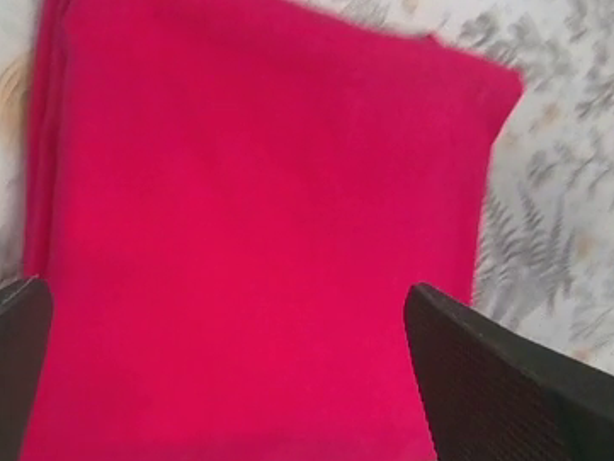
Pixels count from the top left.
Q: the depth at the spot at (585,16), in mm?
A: 428
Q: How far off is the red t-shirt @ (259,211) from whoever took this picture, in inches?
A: 10.7
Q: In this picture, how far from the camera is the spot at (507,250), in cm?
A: 40.9
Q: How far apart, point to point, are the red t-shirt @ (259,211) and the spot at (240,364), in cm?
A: 6.2
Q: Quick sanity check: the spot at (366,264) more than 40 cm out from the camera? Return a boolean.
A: false
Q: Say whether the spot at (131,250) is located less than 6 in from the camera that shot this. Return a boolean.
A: false
